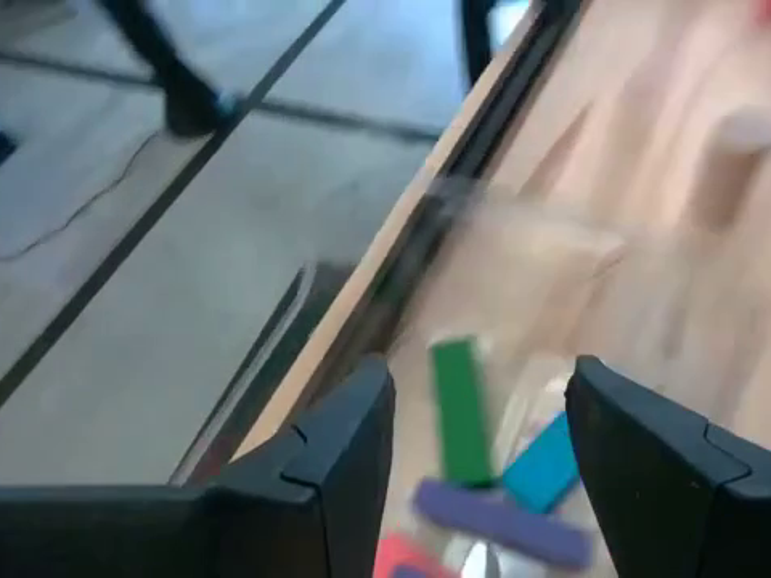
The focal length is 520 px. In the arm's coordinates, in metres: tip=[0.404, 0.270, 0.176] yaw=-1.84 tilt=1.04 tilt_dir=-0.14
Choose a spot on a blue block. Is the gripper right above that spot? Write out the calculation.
Blue block: pixel (542, 459)
Going straight down, the gripper lands at: (526, 539)
Gap right in the picture ≈ 0.011 m
Gap up in the picture ≈ 0.033 m
Picture right, in the arm's axes = (cos(yaw), sin(yaw)) = (cos(-1.84), sin(-1.84)) = (-0.266, -0.964)
Picture up, in the arm's axes = (-sin(yaw), cos(yaw)) = (0.964, -0.266)
Move = gap right · picture right + gap up · picture up = 0.011 · (-0.266, -0.964) + 0.033 · (0.964, -0.266) = (0.029, -0.019) m
Target = tip + move = (0.404, 0.270) + (0.029, -0.019) = (0.433, 0.251) m
Distance to move = √(0.029² + (-0.019)²) = 0.035 m
Lined up (within 0.02 m)? 0.035 ≥ 0.02, so no
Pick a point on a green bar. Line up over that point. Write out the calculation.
Green bar: pixel (458, 421)
Going straight down, the gripper lands at: (526, 539)
Gap right in the picture ≈ -0.026 m
Gap up in the picture ≈ 0.054 m
Picture right, in the arm's axes = (cos(yaw), sin(yaw)) = (cos(-1.84), sin(-1.84)) = (-0.266, -0.964)
Picture up, in the arm's axes = (-sin(yaw), cos(yaw)) = (0.964, -0.266)
Move = gap right · picture right + gap up · picture up = -0.026 · (-0.266, -0.964) + 0.054 · (0.964, -0.266) = (0.059, 0.011) m
Target = tip + move = (0.404, 0.270) + (0.059, 0.011) = (0.463, 0.281) m
Distance to move = √(0.059² + 0.011²) = 0.060 m
Already lined up (within 0.02 m)? 0.060 ≥ 0.02, so no
